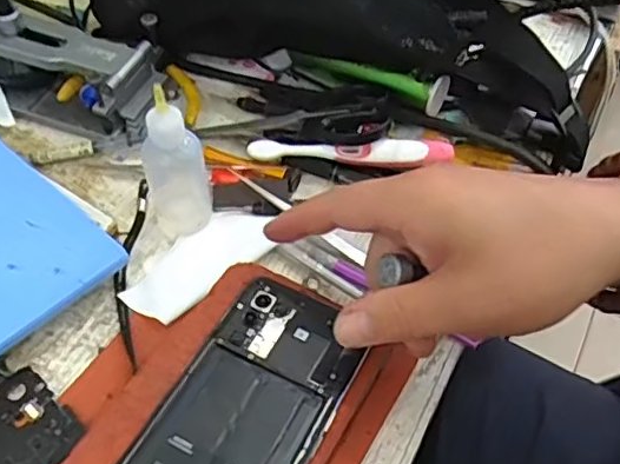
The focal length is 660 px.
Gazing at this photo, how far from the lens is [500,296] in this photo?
0.883 feet

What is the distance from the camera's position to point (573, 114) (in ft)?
1.547

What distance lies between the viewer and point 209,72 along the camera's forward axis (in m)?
0.524

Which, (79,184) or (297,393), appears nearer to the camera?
(297,393)

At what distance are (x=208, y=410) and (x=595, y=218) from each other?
0.189 meters

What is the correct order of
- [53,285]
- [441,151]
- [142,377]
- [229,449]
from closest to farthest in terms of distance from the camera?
[229,449]
[142,377]
[53,285]
[441,151]

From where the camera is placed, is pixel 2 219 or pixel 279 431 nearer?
pixel 279 431

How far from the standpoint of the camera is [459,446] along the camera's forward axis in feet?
1.674

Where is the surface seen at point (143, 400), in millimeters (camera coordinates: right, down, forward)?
(-78, 80, 315)

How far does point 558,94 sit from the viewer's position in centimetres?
47.2

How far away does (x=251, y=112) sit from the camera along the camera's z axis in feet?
1.613

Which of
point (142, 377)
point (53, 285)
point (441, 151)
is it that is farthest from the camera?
point (441, 151)

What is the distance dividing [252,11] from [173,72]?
0.077 meters

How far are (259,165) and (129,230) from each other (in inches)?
3.74

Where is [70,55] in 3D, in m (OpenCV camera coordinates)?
(-0.168, -0.124, 0.465)

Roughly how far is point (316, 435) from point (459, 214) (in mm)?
118

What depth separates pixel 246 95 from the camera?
50.6 cm

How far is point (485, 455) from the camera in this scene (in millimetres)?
505

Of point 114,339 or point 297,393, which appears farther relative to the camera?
point 114,339

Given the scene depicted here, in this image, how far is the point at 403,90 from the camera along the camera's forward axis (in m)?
0.480

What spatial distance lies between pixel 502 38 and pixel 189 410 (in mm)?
322

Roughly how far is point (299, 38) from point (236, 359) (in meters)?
0.268

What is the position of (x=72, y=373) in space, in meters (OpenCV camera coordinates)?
(-0.127, 0.076, 0.359)
